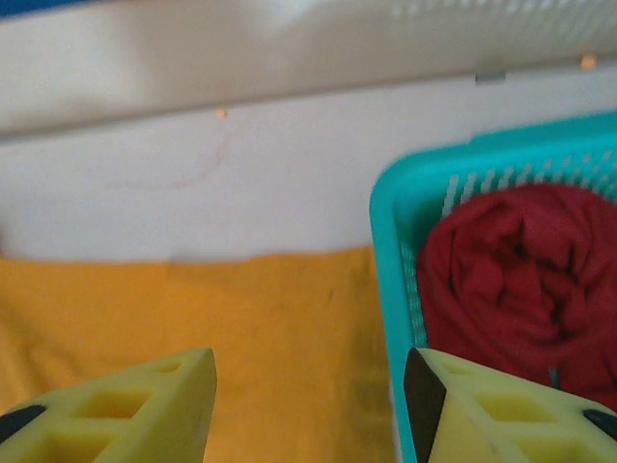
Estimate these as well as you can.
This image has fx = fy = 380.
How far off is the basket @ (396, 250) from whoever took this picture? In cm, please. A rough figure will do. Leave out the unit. 21
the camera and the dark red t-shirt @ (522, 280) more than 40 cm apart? No.
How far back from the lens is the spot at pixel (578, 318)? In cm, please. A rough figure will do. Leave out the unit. 23
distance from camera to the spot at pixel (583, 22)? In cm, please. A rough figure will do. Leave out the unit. 28
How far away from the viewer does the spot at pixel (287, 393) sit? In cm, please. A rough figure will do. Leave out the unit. 31
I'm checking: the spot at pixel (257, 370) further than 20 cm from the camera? Yes.
